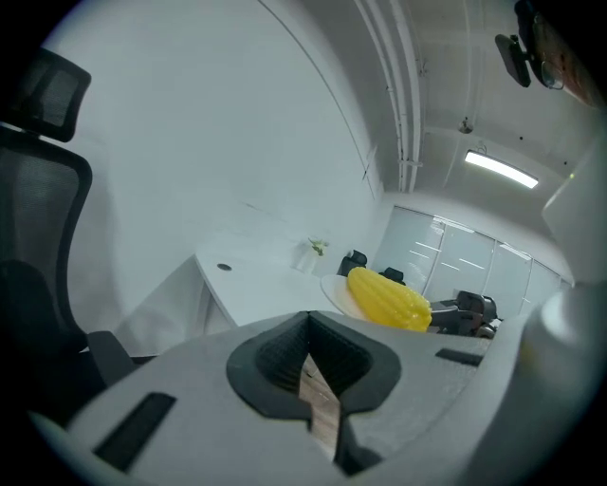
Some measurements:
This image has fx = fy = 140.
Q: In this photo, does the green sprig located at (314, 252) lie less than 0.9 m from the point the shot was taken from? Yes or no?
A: No.
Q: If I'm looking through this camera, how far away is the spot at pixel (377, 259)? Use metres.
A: It's about 2.792 m away.
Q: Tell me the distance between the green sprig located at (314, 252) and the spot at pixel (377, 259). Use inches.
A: Straight line: 85.8 in.
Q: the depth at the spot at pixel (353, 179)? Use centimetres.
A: Roughly 153.6 cm.
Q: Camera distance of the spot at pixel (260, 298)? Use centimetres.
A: It's roughly 49.9 cm from the lens.
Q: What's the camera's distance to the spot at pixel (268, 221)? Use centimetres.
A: It's about 86.4 cm away.
